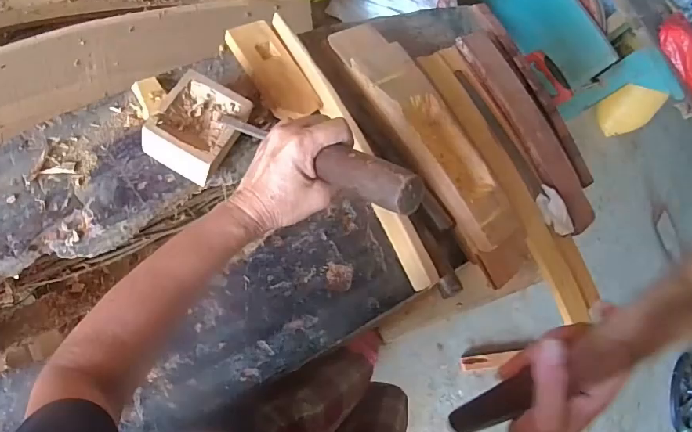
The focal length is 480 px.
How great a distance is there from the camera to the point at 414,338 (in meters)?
1.297

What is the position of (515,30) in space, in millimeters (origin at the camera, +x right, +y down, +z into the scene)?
(596, -647, 1507)

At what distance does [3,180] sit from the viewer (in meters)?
0.446

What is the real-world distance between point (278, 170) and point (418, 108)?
32.1cm

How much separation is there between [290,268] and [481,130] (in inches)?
14.53

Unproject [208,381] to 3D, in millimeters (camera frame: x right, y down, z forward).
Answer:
(-141, 172, 467)

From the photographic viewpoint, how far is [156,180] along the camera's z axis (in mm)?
516

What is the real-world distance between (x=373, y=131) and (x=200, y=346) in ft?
1.144

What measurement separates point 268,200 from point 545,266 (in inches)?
18.80

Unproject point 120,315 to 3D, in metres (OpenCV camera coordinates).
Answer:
(-0.163, 0.070, 0.319)

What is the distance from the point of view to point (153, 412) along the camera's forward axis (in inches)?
17.22

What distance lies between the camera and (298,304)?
0.532m

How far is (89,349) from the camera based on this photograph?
29.9cm

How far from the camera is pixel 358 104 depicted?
63.5 centimetres

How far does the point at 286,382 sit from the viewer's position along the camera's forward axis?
602 millimetres

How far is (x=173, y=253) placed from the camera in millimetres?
358
